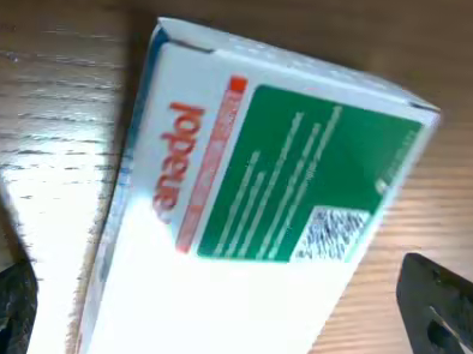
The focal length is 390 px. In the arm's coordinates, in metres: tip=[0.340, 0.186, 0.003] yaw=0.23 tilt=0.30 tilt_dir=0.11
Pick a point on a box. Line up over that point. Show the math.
Box: at (277, 138)
Going straight down, the gripper lands at: (205, 293)
Gap right in the image: about 0.012 m
Gap up in the image: about 0.043 m
Image right, in the arm's axes = (cos(yaw), sin(yaw)) = (cos(0.23), sin(0.23)) = (0.974, 0.228)
Image up, in the arm's axes = (-sin(yaw), cos(yaw)) = (-0.228, 0.974)
Move = gap right * image right + gap up * image up = 0.012 * (0.974, 0.228) + 0.043 * (-0.228, 0.974) = (0.002, 0.045) m
Target = tip + move = (0.340, 0.186) + (0.002, 0.045) = (0.342, 0.231) m
Distance to move = sqrt(0.002^2 + 0.045^2) = 0.045 m
Lined up before moving (within 0.02 m)? 0.045 >= 0.02, so no
